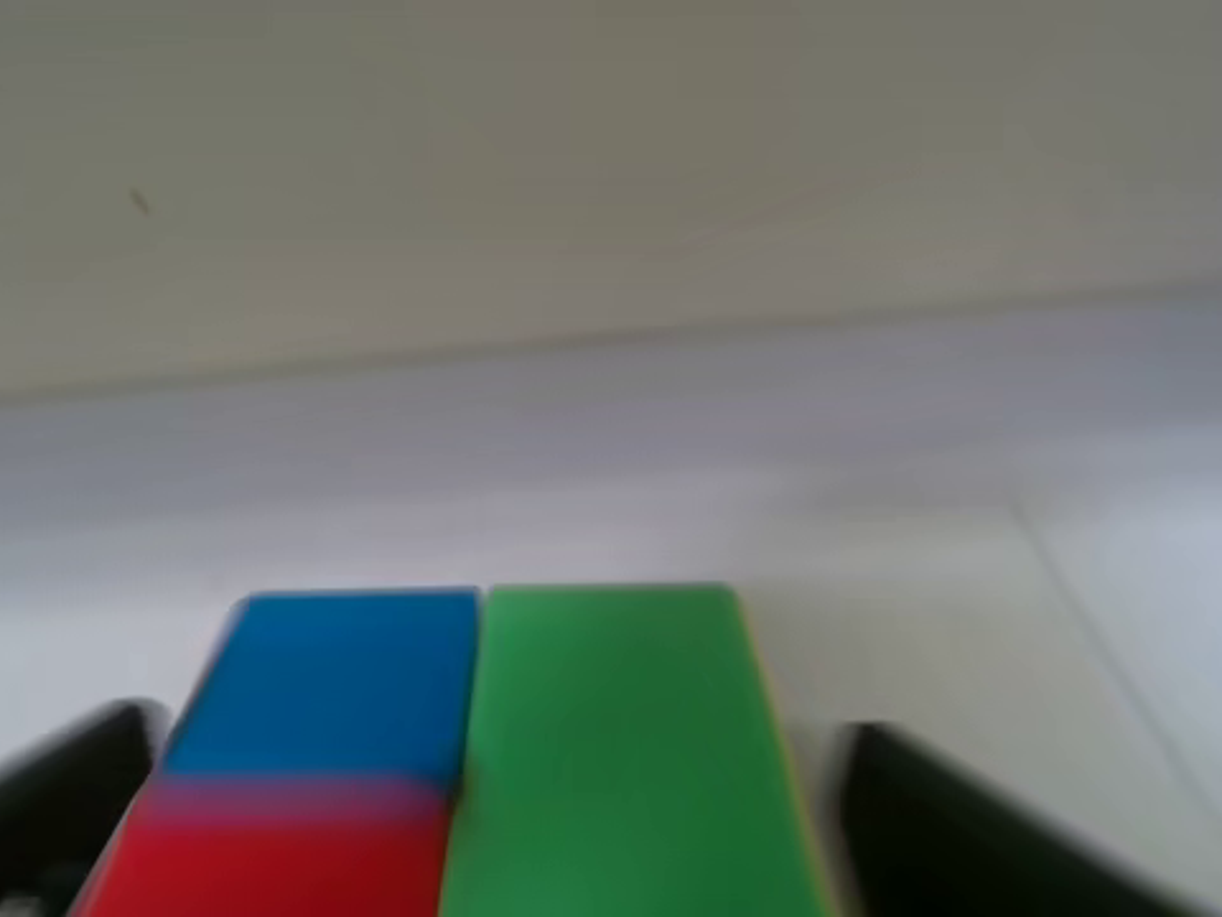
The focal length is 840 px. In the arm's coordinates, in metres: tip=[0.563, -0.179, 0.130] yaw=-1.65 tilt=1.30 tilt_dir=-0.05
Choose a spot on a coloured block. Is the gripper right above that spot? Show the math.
Coloured block: pixel (467, 742)
Where the gripper would land: (512, 722)
Error right in the image ≈ -0.002 m
Error up in the image ≈ -0.012 m
Image right, in the arm's axes = (cos(yaw), sin(yaw)) = (cos(-1.65), sin(-1.65)) = (-0.079, -0.997)
Image up, in the arm's axes = (-sin(yaw), cos(yaw)) = (0.997, -0.079)
Move = error right × image right + error up × image up = -0.002 × (-0.079, -0.997) + (-0.012) × (0.997, -0.079) = (-0.012, 0.003) m
Target = tip + move = (0.563, -0.179) + (-0.012, 0.003) = (0.551, -0.176) m
Length of the move = √((-0.012)² + 0.003²) = 0.012 m
Lined up (within 0.02 m)? 0.012 < 0.02, so yes
